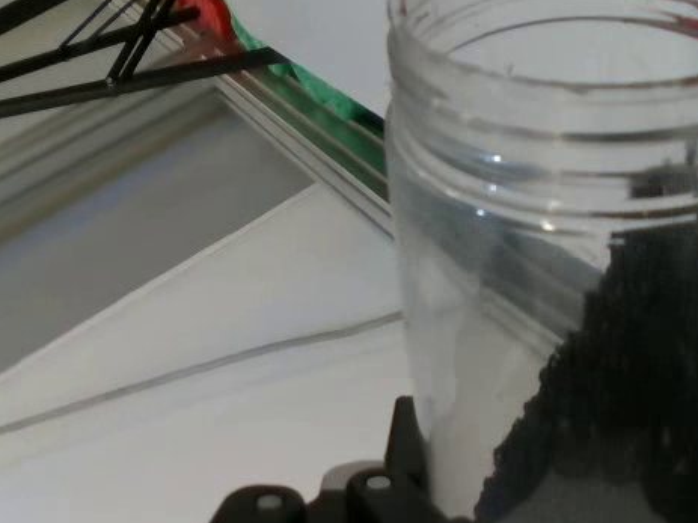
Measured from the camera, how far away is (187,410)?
2.553 feet

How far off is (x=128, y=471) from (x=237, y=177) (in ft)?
1.291

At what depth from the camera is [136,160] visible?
3.719ft

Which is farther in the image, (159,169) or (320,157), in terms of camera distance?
(159,169)

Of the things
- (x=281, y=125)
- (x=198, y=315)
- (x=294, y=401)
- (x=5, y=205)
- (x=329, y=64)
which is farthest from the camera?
(x=5, y=205)

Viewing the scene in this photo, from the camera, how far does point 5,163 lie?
108.7 cm

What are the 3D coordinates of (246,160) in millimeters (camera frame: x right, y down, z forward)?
(-117, -116, 1053)

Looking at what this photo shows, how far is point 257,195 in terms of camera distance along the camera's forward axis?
99.3cm

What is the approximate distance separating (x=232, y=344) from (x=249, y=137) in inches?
13.56

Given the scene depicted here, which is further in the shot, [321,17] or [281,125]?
[281,125]

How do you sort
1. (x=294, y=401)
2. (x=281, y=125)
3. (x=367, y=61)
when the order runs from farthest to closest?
1. (x=281, y=125)
2. (x=294, y=401)
3. (x=367, y=61)

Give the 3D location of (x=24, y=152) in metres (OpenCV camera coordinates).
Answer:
(-0.379, -0.127, 1.096)

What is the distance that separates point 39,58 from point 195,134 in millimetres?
203

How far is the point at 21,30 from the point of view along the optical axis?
4.891 ft

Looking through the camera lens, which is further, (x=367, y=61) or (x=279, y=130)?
(x=279, y=130)

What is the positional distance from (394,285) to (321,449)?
0.173 metres

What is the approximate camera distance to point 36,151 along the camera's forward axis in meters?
1.100

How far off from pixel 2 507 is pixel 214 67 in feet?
1.360

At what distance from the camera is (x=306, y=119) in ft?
3.072

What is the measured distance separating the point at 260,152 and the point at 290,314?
0.947 feet

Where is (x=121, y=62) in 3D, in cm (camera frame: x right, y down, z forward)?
(-20.3, -17.8, 83.2)

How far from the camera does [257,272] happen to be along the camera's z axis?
0.889 metres

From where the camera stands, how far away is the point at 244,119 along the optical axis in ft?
3.572
